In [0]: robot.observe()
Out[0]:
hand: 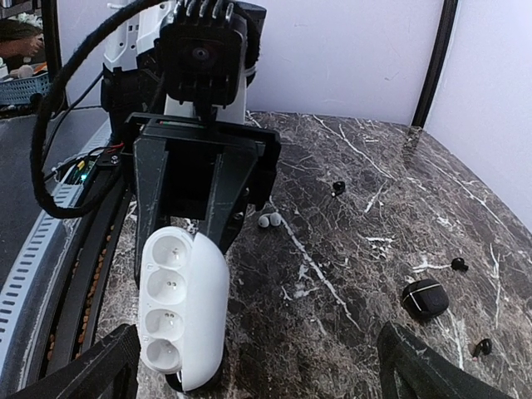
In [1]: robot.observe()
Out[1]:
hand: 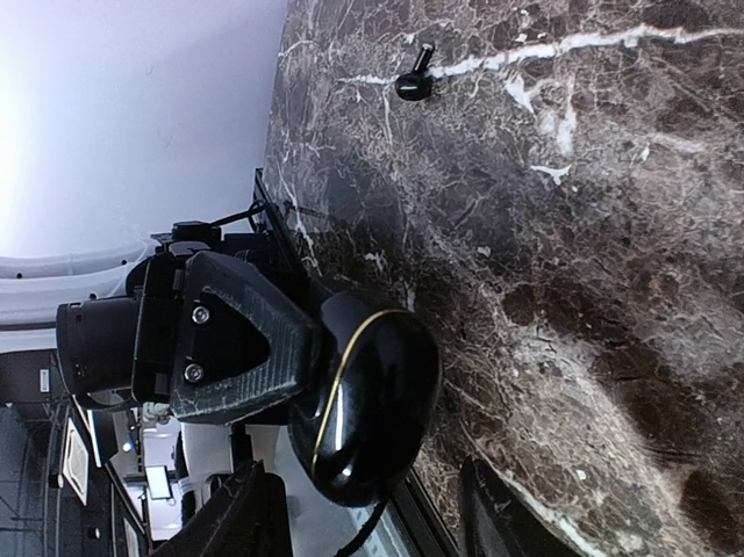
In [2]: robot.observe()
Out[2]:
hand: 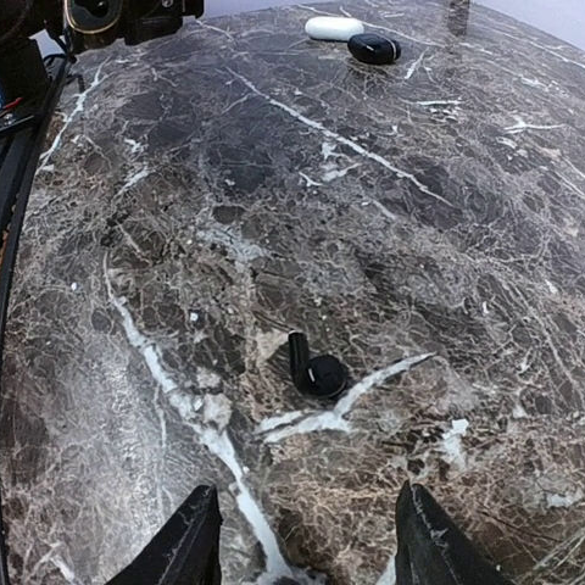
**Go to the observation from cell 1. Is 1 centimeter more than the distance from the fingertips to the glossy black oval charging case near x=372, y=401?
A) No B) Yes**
A

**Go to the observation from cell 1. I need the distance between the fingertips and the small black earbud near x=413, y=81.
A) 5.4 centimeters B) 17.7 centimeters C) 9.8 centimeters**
B

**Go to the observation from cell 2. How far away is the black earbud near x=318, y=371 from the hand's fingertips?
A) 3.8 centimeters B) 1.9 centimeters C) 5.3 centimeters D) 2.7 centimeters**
C

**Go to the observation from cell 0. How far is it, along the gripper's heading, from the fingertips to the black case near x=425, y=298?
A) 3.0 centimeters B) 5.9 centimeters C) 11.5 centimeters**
C

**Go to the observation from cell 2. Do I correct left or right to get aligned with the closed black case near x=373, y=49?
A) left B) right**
B

